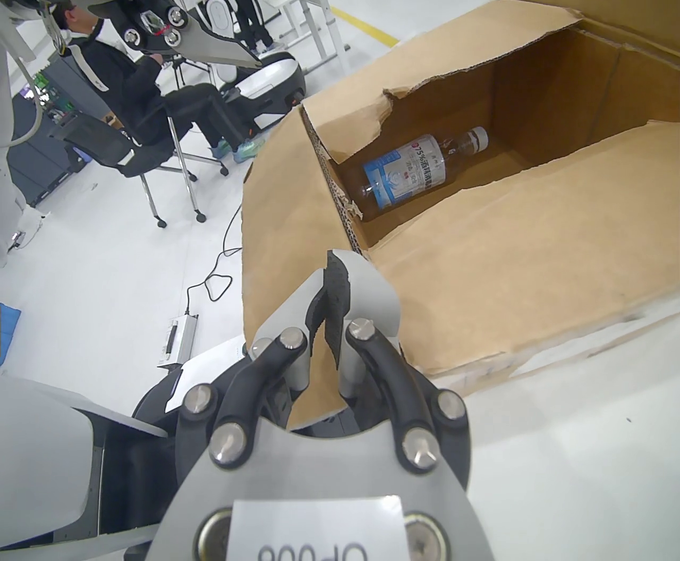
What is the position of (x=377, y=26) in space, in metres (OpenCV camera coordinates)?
(0.464, -2.272, 2.195)

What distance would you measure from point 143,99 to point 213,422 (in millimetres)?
1973

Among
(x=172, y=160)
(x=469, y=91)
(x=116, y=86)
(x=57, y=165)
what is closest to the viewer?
(x=469, y=91)

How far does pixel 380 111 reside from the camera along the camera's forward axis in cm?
21.3

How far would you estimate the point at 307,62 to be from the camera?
2352mm

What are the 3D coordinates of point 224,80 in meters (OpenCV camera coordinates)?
(-0.763, -1.424, 1.814)

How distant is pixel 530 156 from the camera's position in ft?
0.898

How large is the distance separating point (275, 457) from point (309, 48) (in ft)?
11.349

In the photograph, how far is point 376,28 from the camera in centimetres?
218.2

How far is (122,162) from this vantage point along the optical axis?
1504 millimetres

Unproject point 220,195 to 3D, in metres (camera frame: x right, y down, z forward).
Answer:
(-0.772, -0.551, 1.809)

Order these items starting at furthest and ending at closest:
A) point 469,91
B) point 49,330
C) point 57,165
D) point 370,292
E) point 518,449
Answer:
point 57,165 > point 49,330 > point 469,91 > point 518,449 > point 370,292

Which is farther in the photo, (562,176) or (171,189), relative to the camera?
(171,189)

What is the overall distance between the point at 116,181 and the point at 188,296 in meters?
2.519

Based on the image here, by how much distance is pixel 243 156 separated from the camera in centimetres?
189.5

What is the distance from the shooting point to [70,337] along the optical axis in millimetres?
1729

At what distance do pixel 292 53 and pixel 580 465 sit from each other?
359.3cm

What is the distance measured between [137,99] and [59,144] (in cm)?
448.1

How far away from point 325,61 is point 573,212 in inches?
110.56

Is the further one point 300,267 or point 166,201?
point 166,201

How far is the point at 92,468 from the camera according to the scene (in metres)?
0.349

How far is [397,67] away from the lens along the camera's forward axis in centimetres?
22.4

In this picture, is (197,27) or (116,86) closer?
(197,27)
